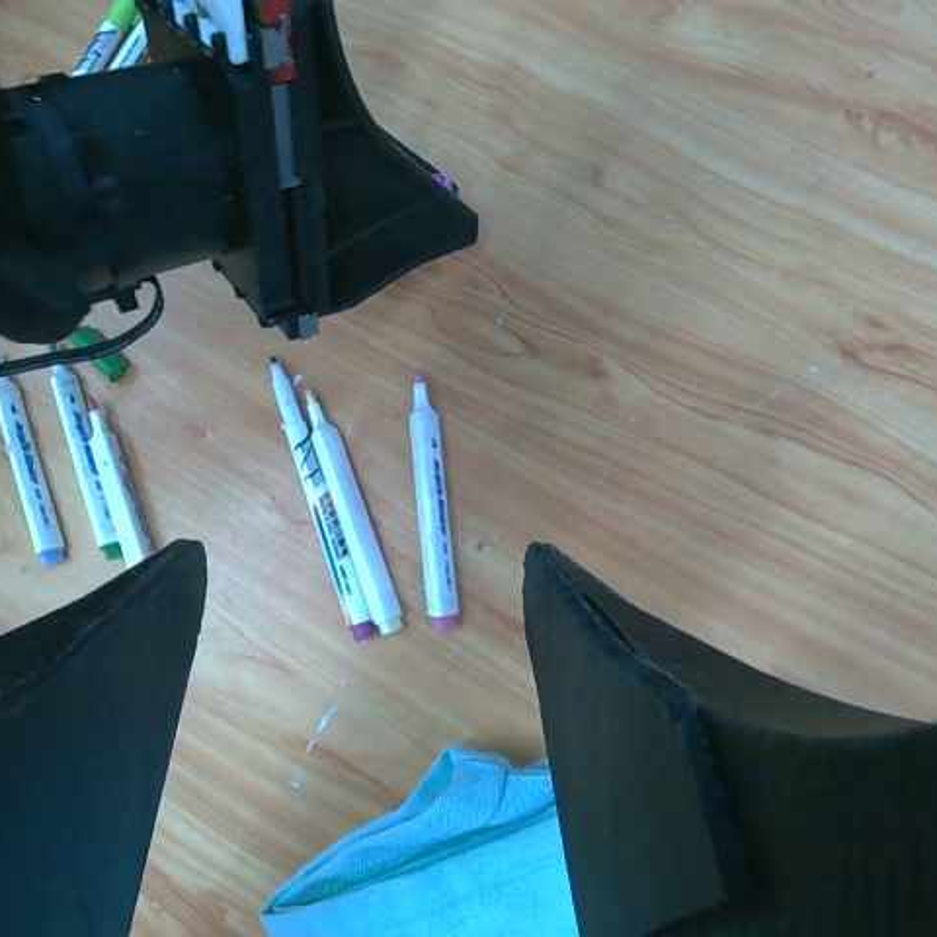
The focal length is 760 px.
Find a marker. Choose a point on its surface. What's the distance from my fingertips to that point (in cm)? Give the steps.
Where the fingertips would meet: at (361, 563), depth: about 14.9 cm
Marker: at (328, 444), depth: about 33.4 cm
Forward = object depth - fingertip depth = 33.4 - 14.9 = 18.5 cm
Right of the fingertips: about -2.2 cm
Down from the fingertips: about -2.8 cm
Total distance = sqrt(forward^2 + right^2 + down^2) = sqrt(18.5^2 + (-2.2)^2 + (-2.8)^2) = 18.8 cm
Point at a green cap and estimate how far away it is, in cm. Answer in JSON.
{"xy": [112, 369], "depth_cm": 36.3}
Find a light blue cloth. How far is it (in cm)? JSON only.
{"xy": [467, 859], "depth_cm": 29.3}
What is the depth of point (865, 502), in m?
0.294
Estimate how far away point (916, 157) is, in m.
0.295
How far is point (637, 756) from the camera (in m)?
0.082
